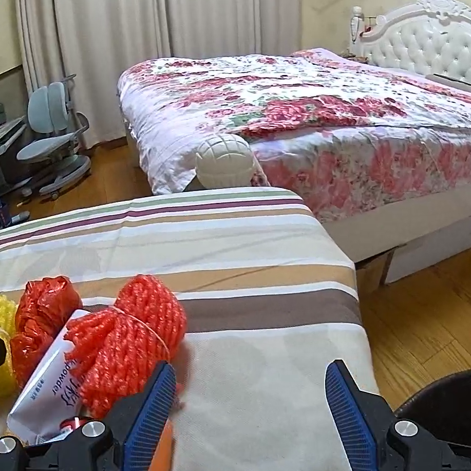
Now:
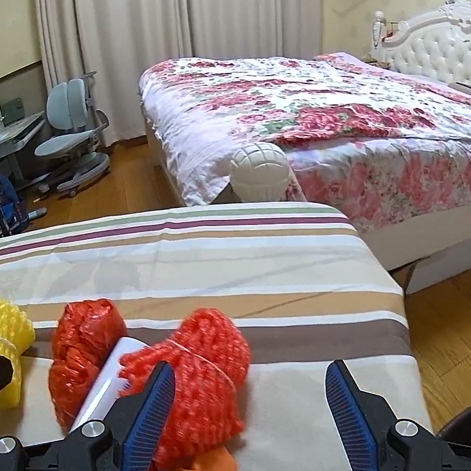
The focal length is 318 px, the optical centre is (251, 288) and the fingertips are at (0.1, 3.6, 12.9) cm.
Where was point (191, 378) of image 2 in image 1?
[123, 336]
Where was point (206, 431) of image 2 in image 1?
[135, 384]
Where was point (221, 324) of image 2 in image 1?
[154, 287]
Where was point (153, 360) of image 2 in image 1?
[94, 324]
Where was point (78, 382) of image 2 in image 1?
[32, 348]
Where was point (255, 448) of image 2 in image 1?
[193, 411]
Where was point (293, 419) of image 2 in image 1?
[230, 384]
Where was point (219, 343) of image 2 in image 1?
[150, 304]
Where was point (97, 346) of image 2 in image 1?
[52, 318]
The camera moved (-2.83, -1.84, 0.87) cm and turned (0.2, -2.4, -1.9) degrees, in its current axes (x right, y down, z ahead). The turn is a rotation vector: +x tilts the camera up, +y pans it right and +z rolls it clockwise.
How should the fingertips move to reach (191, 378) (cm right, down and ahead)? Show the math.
In image 1: (123, 336)
Lens distortion: too large to triangulate
Depth ≈ 13.3 cm
Right of the camera ≈ -2.6 cm
Down from the camera ≈ 3.9 cm
Offset = (right, down, depth) - fingertips = (-2.6, 3.9, 13.3) - (0.1, 3.6, 12.9) = (-2.7, 0.3, 0.4) cm
Would closing now pinch that exact spot? maybe
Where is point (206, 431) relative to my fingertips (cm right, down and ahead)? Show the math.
In image 1: (135, 384)
Lens distortion: too large to triangulate
Depth ≈ 12.2 cm
Right of the camera ≈ -1.9 cm
Down from the camera ≈ 5.9 cm
Offset = (right, down, depth) - fingertips = (-1.9, 5.9, 12.2) - (0.1, 3.6, 12.9) = (-2.0, 2.3, -0.7) cm
Would closing now pinch that exact spot? no
